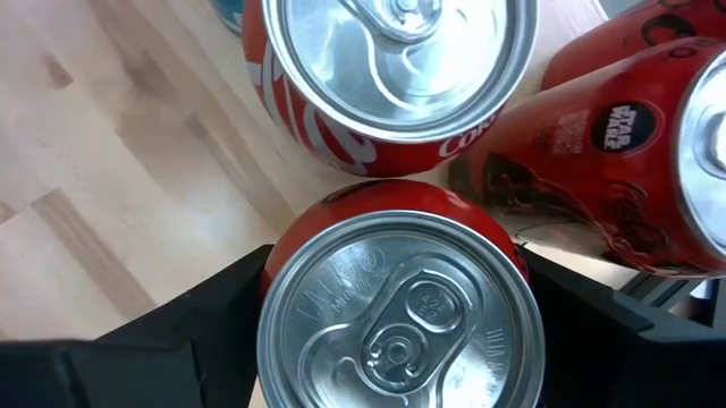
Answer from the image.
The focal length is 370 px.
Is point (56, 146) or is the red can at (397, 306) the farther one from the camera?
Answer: point (56, 146)
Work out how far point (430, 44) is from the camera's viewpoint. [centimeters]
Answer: 7.2 centimeters
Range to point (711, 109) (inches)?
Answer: 3.2 inches
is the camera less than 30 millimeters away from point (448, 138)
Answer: no
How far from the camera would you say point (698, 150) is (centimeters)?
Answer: 8.3 centimeters
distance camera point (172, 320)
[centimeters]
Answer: 6.3 centimeters
